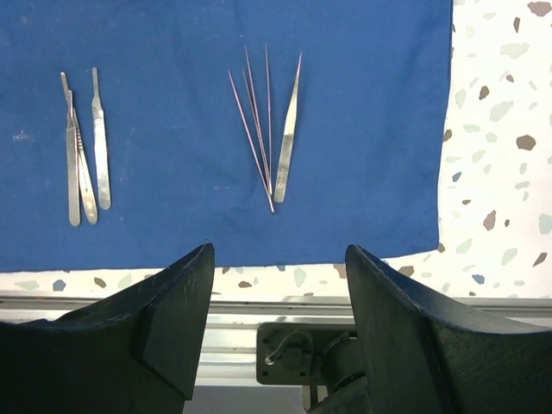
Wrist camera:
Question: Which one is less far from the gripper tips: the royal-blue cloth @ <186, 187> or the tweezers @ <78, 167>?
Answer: The royal-blue cloth.

